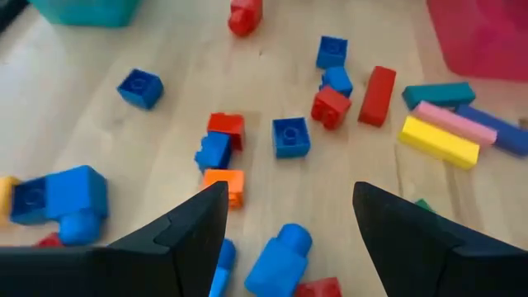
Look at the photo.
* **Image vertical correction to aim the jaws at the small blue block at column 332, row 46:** up
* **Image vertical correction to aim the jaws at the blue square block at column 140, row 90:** up
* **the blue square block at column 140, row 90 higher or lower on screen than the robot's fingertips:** higher
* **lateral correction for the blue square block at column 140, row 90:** left by 14.1cm
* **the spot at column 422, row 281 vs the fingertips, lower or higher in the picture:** lower
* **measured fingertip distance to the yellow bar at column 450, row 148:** 22.5cm
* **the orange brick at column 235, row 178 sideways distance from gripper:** left by 3.5cm
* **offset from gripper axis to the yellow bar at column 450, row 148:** right by 16.8cm; down by 3.0cm
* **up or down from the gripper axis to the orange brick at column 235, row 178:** down
